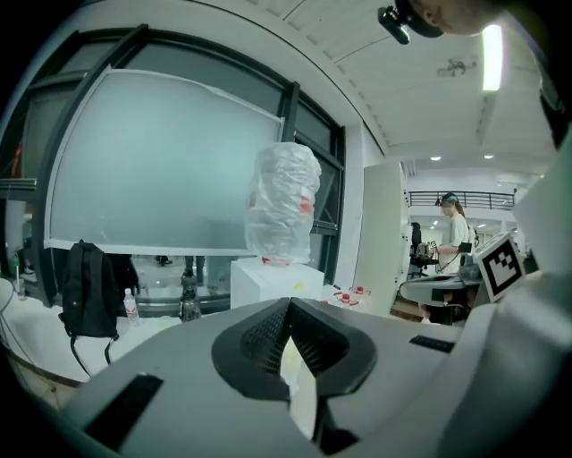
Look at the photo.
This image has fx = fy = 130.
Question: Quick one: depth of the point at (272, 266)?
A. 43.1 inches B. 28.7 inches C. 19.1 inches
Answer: C

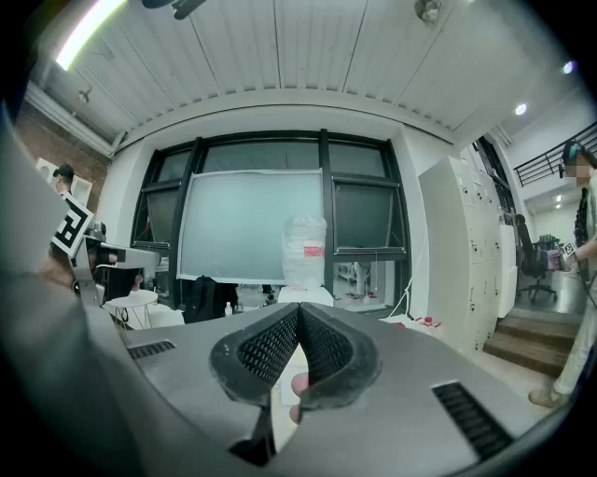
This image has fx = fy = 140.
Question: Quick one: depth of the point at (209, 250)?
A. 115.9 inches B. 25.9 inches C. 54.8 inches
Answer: C

